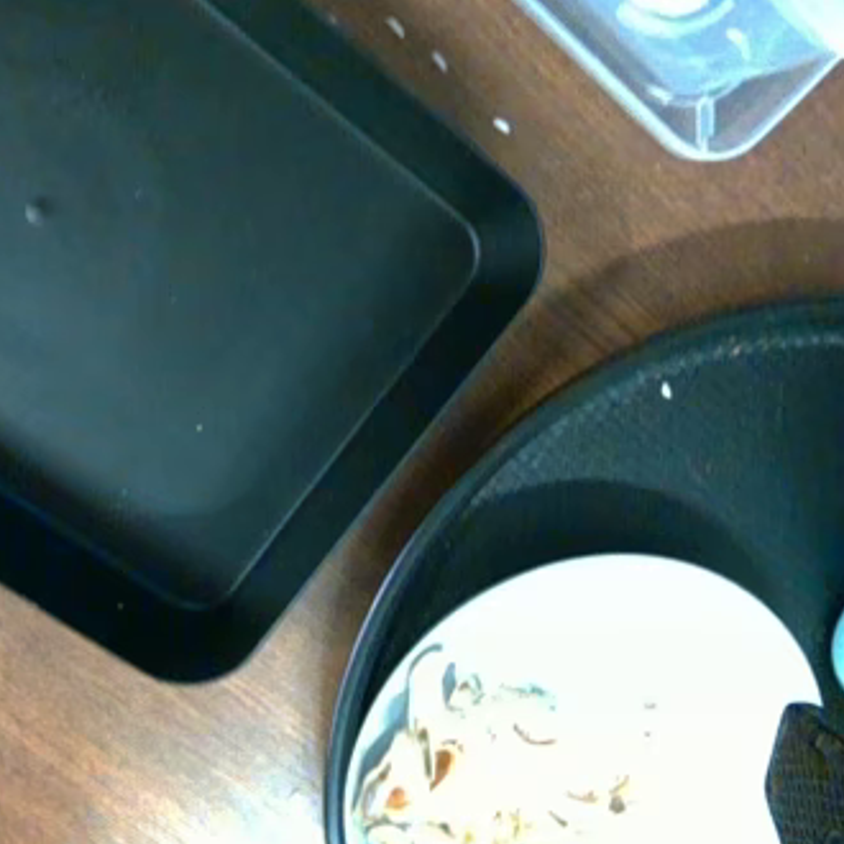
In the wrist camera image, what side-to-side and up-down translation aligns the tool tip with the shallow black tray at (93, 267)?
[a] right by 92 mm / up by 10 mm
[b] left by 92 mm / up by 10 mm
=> b
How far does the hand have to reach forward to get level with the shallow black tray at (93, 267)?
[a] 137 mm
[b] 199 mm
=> b
